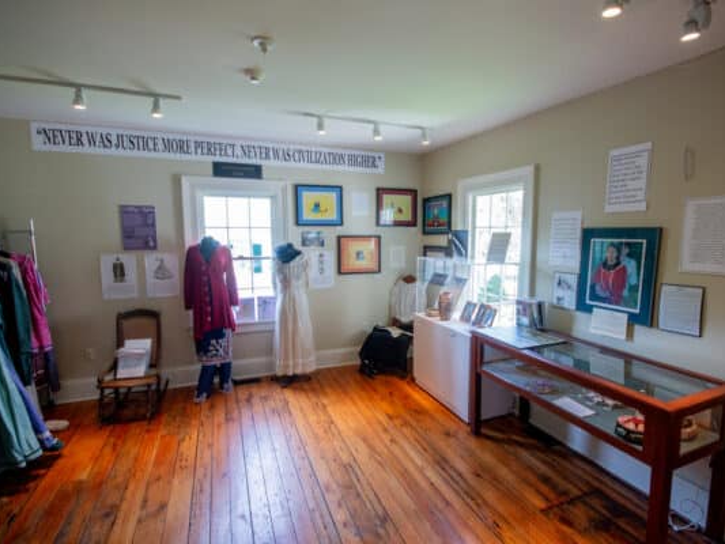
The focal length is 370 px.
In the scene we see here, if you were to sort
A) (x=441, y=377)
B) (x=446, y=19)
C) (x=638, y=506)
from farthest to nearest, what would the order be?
(x=441, y=377) → (x=638, y=506) → (x=446, y=19)

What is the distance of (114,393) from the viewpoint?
330 cm

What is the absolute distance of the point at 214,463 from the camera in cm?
257

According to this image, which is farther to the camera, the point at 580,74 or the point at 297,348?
the point at 297,348

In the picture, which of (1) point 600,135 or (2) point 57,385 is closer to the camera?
(1) point 600,135

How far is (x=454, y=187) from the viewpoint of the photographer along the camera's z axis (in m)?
3.82

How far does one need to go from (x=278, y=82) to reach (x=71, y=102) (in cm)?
159

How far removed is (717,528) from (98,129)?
197 inches

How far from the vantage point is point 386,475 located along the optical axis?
7.79 feet

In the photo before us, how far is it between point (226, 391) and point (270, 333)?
706 millimetres

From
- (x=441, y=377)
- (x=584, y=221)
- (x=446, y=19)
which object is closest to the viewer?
(x=446, y=19)

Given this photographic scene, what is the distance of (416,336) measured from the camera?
12.1 feet

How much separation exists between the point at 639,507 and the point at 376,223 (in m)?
3.29

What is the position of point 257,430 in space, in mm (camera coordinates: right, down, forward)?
(-815, 1245, 2973)

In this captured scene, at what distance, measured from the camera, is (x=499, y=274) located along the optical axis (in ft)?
10.9

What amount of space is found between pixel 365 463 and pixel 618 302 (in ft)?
6.34

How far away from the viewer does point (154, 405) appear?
340cm

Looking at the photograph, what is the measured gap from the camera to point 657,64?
6.37 feet

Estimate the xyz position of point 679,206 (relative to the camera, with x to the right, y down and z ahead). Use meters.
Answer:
(1.72, -0.36, 1.94)

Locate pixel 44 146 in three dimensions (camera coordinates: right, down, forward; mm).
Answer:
(-2647, -1052, 3243)

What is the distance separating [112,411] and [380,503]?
257cm

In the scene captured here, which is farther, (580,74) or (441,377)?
(441,377)

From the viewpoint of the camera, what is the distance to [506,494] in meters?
2.16
